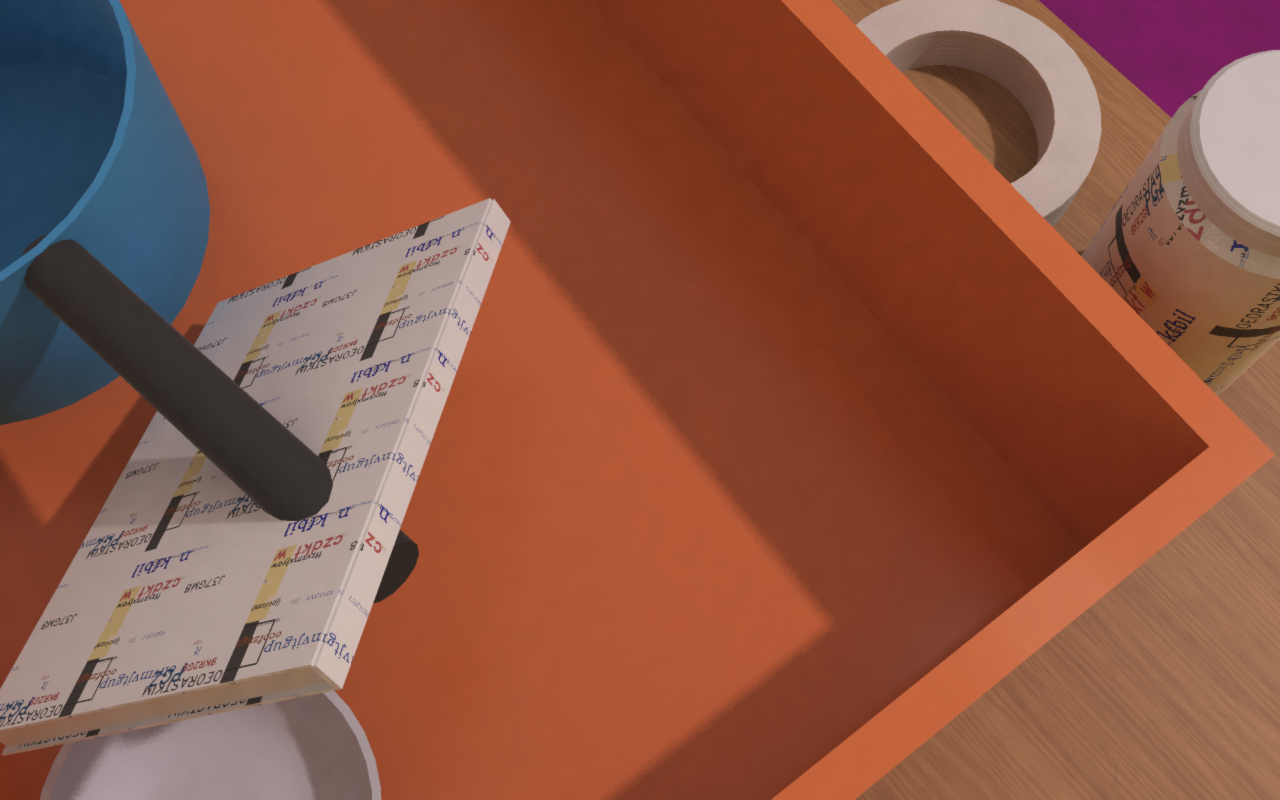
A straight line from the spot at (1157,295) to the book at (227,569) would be 30.9 centimetres long.
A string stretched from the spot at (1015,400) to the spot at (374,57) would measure 30.2 centimetres.
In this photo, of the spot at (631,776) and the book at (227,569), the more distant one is the spot at (631,776).
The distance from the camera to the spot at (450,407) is 52.2 centimetres.
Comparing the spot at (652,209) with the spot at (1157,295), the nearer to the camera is the spot at (1157,295).
